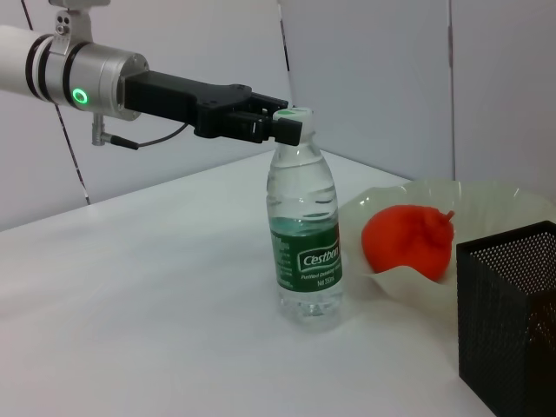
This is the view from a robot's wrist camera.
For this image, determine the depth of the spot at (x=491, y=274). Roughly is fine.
Roughly 0.32m.

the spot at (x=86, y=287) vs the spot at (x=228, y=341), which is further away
It would be the spot at (x=86, y=287).

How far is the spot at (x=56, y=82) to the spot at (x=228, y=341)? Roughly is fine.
approx 0.26m

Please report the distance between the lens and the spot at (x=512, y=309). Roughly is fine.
The spot at (x=512, y=309) sits about 0.31m away.

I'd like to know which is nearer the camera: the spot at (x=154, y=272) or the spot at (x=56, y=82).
the spot at (x=56, y=82)

